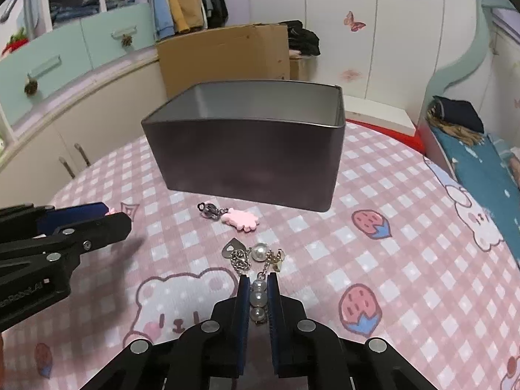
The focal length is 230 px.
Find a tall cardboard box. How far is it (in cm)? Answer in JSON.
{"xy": [239, 52], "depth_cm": 57.5}
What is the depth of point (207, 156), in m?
0.15
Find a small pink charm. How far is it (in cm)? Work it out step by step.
Pixel: (243, 220)
Edge pixels: (221, 216), (257, 224)
Span in pixels = sqrt((257 - 221)^2 + (224 - 216)^2) = 37 px
True span: about 2.6 cm
Distance from the camera = focal length * true span / span in pixels = 230 * 2.6 / 37 = 16.2 cm
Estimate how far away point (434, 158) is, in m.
0.84
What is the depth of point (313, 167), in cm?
13.4
